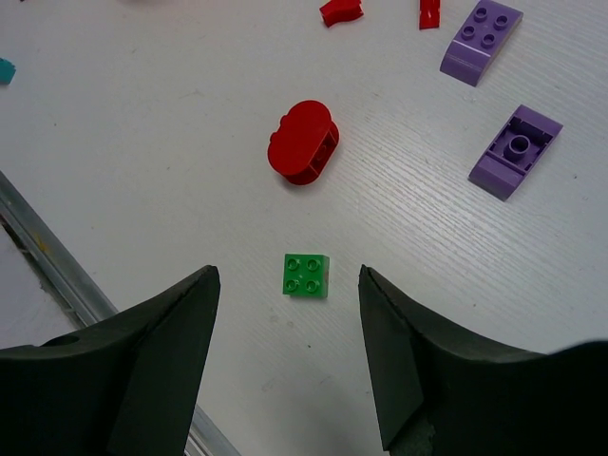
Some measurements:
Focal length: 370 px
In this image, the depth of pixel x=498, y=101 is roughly 0.28 metres.
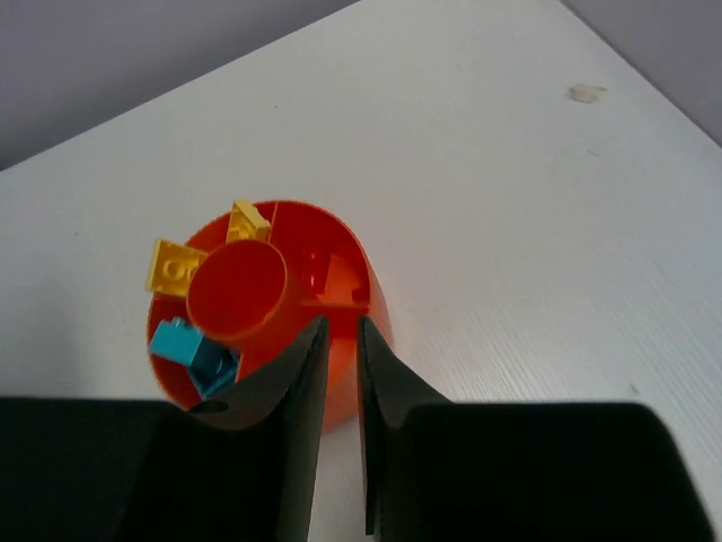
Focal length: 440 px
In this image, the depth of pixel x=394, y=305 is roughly 0.36 metres.
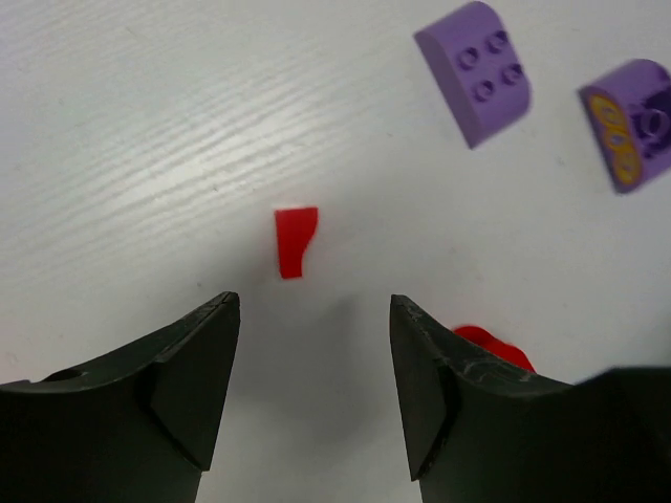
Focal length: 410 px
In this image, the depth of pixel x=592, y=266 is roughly 0.23 metres.
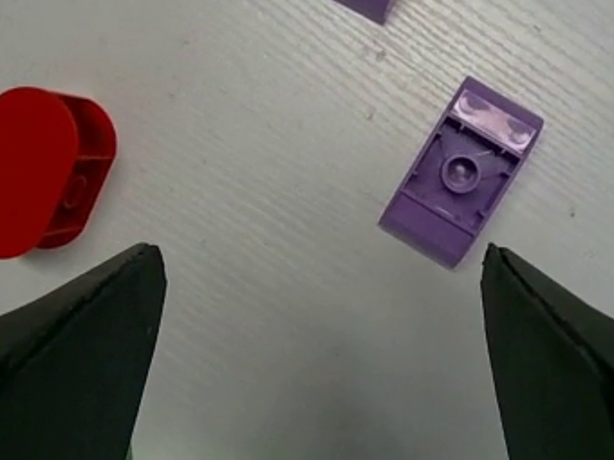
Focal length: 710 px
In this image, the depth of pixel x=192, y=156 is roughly 0.27 metres.
